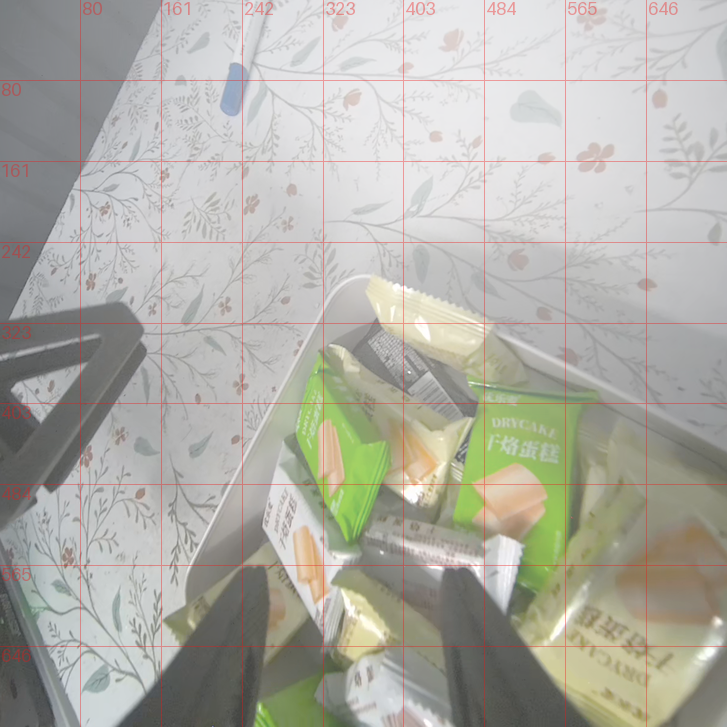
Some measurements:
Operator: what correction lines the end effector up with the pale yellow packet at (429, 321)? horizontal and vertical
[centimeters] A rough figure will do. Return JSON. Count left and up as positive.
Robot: {"left_cm": -3, "up_cm": 3}
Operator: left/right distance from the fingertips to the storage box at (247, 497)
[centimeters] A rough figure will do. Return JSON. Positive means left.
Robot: {"left_cm": 6}
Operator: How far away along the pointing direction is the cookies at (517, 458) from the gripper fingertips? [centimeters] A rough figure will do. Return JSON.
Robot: {"estimate_cm": 8}
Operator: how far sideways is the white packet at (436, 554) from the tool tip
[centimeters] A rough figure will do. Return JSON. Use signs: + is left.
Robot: {"left_cm": -3}
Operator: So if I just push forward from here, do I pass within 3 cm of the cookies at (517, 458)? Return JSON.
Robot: {"estimate": false}
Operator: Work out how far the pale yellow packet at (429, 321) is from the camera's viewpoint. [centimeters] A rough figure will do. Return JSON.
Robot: {"estimate_cm": 15}
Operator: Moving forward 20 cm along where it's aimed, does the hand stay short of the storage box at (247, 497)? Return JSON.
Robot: {"estimate": false}
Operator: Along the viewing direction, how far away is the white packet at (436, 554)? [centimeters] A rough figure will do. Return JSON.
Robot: {"estimate_cm": 17}
